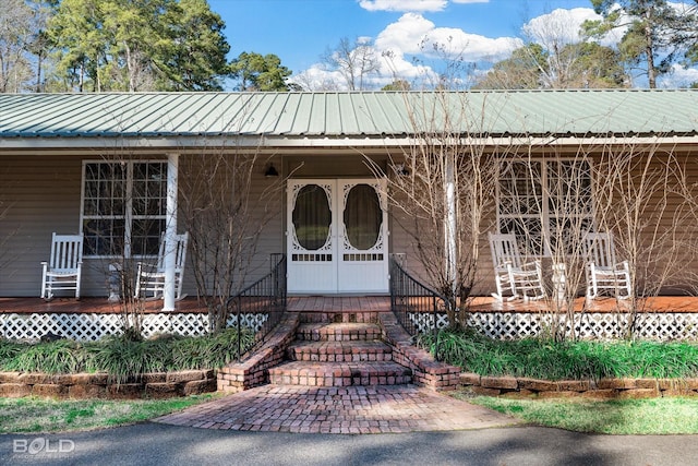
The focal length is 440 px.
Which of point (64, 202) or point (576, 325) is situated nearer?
point (576, 325)

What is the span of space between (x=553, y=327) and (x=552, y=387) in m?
1.02

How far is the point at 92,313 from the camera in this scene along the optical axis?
6207 mm

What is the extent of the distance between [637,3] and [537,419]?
2571 centimetres

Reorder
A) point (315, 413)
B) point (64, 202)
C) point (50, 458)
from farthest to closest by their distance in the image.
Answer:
point (64, 202) → point (315, 413) → point (50, 458)

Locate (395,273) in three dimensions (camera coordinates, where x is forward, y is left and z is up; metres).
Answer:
(6.96, -0.73, -0.63)

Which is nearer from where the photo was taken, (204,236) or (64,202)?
(204,236)

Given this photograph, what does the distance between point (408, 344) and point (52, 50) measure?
3166cm

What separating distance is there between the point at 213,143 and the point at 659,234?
7.96m

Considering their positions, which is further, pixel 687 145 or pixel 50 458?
pixel 687 145

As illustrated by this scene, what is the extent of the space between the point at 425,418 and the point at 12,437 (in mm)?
3583

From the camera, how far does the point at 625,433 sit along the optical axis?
378 cm

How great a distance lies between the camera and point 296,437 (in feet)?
12.2

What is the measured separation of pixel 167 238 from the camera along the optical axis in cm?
629

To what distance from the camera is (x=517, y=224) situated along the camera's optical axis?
7.41 m

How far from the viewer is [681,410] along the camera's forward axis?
4254 mm

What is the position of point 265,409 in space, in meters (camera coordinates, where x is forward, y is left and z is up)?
(4.27, 0.80, -1.70)

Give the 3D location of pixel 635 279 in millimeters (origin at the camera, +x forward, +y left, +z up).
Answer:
(5609, -3611, -591)

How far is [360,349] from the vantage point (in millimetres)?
5488

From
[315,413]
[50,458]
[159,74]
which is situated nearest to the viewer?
[50,458]

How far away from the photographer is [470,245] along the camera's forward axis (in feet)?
18.2

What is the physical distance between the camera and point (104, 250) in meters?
7.95

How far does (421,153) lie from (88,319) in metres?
5.09
